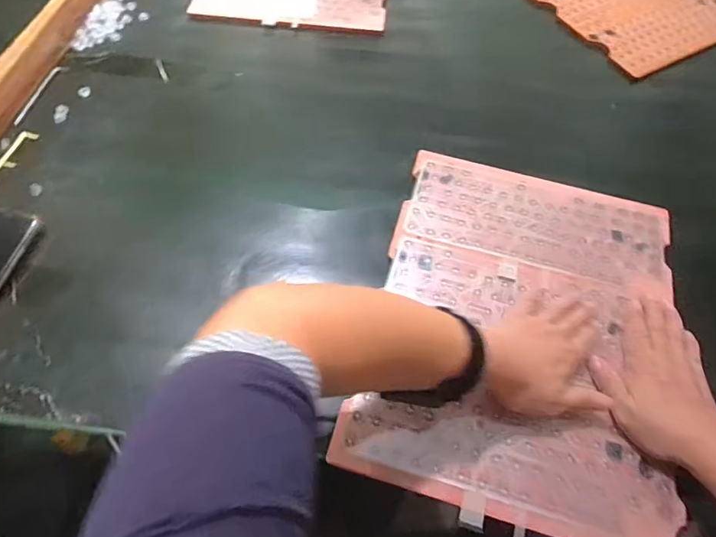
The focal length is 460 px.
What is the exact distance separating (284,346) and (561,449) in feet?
1.021

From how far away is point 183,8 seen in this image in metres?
0.720

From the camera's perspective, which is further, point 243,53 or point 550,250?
point 243,53

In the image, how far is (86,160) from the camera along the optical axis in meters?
0.579

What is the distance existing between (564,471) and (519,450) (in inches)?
1.62

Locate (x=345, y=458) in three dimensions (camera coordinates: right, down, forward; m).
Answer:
(-0.010, 0.168, 0.424)

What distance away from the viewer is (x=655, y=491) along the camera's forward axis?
408 millimetres

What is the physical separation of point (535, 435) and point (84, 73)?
73.0 centimetres

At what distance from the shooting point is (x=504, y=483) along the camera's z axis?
418mm

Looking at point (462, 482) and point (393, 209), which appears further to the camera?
point (393, 209)

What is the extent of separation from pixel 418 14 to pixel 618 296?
0.520 meters

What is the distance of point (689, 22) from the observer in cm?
69.6

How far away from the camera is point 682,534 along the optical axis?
0.378 metres

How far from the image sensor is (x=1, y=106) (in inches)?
22.98

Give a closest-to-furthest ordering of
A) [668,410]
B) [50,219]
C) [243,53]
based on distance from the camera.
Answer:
[668,410]
[50,219]
[243,53]

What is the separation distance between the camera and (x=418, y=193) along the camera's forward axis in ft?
1.830

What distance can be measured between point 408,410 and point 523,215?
0.877 feet

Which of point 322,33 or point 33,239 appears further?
point 322,33

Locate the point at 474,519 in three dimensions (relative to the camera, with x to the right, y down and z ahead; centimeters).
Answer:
(9.9, 21.0, 40.2)

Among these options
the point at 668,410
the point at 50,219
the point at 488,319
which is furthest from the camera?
the point at 50,219

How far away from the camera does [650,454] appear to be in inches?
16.12

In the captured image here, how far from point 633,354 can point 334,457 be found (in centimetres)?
30.4

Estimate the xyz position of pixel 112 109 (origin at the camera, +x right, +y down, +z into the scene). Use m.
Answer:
(-0.335, -0.219, 0.624)
